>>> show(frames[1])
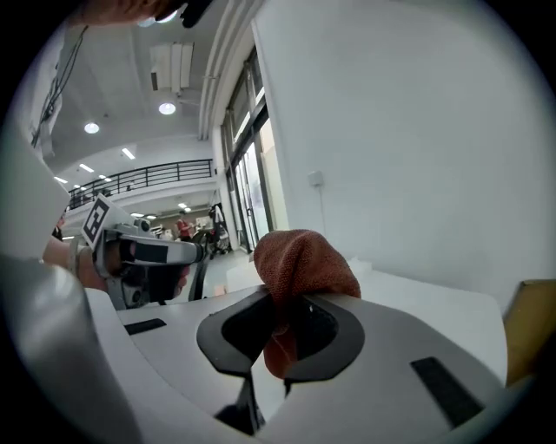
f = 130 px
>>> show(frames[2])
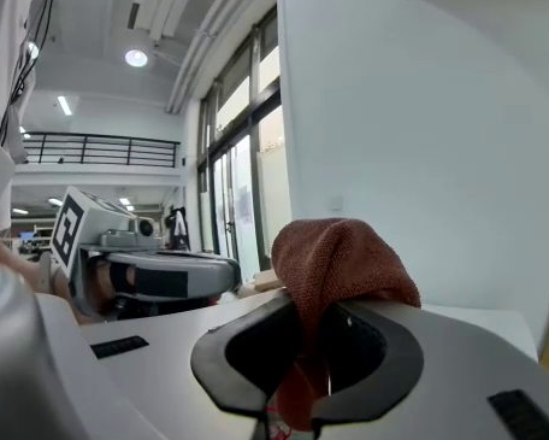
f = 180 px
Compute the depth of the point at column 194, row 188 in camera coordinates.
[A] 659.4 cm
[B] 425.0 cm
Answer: B
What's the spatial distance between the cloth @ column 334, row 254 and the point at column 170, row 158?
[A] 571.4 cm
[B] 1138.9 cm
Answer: A
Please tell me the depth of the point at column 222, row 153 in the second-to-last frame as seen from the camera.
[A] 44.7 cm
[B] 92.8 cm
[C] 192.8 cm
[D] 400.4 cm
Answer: D
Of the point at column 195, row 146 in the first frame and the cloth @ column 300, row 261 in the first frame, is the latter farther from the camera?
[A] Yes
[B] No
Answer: B
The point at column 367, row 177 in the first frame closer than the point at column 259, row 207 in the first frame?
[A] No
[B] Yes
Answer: B
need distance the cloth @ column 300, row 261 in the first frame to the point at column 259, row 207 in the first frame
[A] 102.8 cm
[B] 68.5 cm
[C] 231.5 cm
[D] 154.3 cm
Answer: C
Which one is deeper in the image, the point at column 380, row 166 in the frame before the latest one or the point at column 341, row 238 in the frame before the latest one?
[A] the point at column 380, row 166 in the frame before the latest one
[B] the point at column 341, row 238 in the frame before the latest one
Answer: B
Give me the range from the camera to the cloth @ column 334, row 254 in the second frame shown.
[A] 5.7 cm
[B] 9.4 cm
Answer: B
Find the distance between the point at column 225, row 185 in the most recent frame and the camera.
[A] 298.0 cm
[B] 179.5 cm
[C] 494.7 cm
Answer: A
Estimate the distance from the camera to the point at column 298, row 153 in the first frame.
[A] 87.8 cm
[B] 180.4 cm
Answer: A
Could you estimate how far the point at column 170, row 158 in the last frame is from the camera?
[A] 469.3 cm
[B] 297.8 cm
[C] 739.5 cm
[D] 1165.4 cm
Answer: A
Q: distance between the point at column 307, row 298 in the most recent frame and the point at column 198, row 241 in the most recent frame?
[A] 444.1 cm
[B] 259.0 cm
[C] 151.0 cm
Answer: A
